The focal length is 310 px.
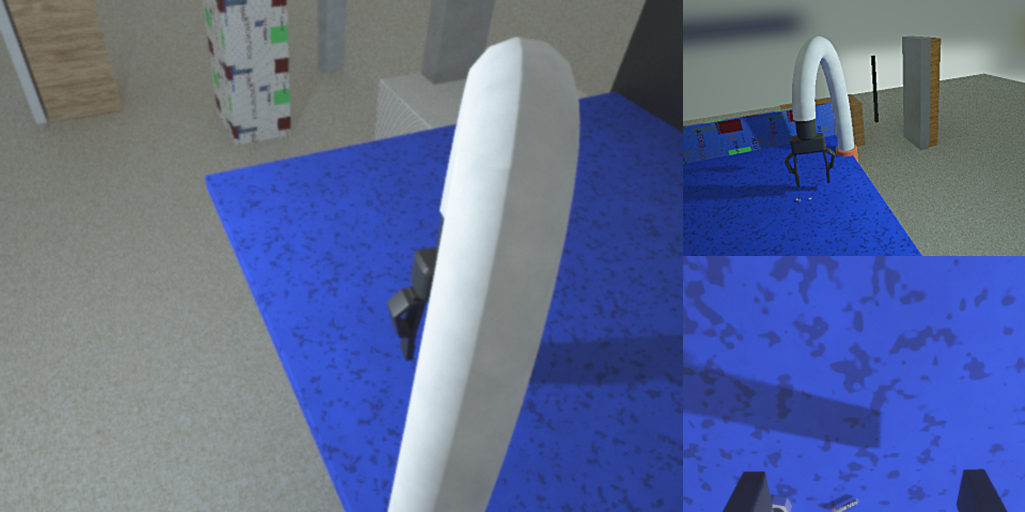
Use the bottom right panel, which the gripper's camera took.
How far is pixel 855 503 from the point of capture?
0.18 meters

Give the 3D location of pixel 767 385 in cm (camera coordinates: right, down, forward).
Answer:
(-4.1, 0.1, 15.0)

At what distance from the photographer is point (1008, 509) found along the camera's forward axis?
18.5cm

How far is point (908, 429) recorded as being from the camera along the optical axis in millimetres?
159

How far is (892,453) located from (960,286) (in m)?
0.09

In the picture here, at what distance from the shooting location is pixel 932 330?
0.442 ft

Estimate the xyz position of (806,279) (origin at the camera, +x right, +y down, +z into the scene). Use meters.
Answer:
(-0.019, -0.042, 0.127)

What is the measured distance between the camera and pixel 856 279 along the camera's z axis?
126 millimetres

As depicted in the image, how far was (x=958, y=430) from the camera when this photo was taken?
0.16 m

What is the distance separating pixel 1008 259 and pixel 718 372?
0.437 ft

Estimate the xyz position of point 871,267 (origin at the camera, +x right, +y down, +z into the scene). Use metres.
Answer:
(0.007, -0.045, 0.124)

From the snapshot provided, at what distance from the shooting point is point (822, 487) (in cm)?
18.1

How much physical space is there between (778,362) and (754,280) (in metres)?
0.04

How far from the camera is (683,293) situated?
13.2cm

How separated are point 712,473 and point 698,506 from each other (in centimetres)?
3.1

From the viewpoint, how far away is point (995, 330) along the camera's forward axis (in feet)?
0.44
